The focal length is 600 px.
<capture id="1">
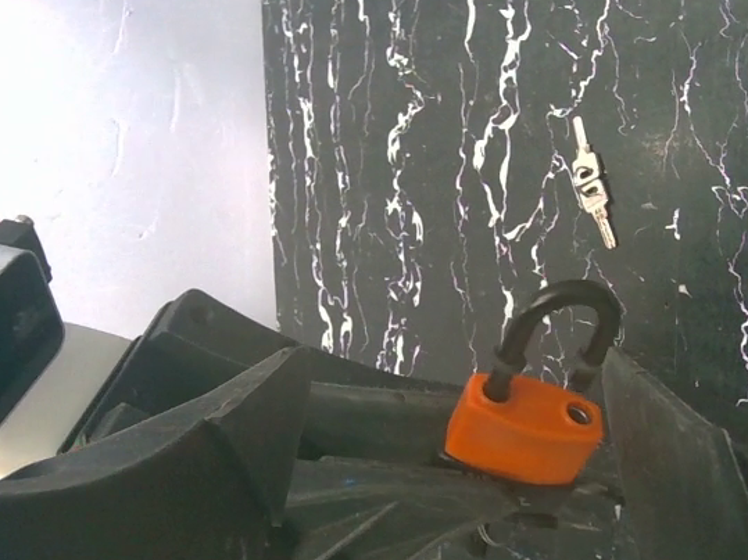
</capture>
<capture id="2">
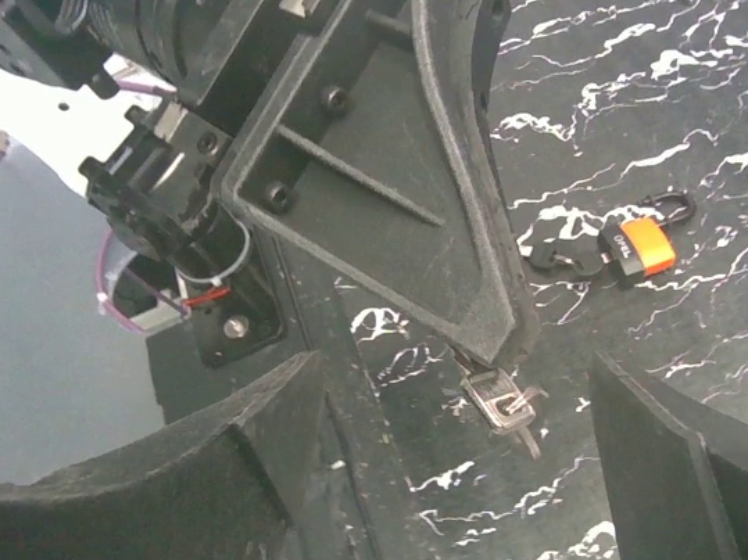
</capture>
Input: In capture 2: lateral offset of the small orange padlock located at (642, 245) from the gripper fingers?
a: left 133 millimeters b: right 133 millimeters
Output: b
